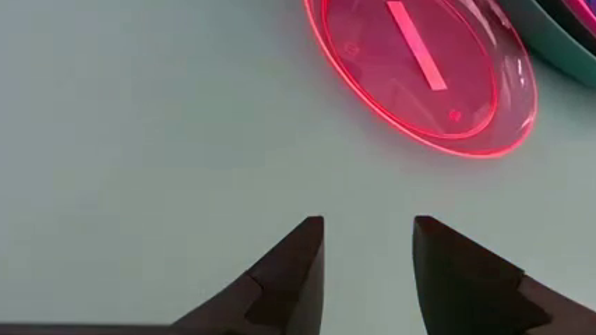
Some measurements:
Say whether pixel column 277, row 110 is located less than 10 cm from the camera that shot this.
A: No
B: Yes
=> A: No
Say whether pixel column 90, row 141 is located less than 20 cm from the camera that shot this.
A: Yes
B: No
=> A: Yes
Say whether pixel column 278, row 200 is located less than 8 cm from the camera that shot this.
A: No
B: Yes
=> A: No
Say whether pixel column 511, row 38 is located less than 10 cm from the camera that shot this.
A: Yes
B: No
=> B: No
